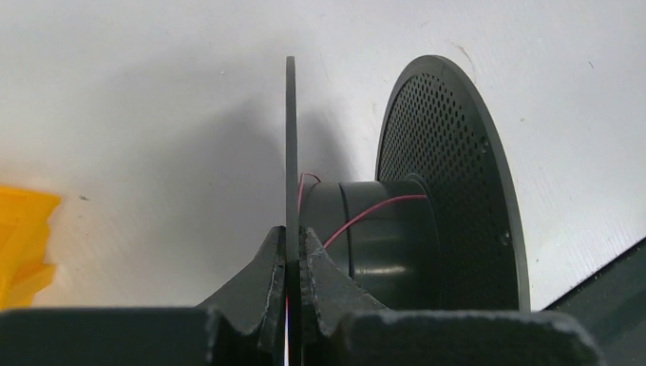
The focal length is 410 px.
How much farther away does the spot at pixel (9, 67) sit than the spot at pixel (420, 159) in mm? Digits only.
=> 66
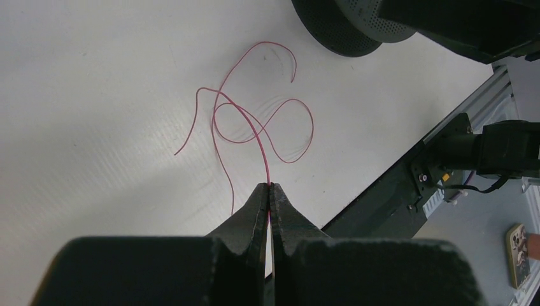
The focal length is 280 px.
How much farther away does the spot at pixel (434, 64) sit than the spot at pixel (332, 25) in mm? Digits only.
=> 128
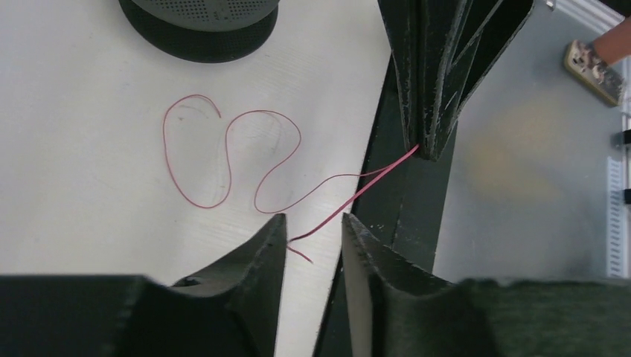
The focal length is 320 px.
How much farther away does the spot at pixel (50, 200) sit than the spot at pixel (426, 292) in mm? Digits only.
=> 251
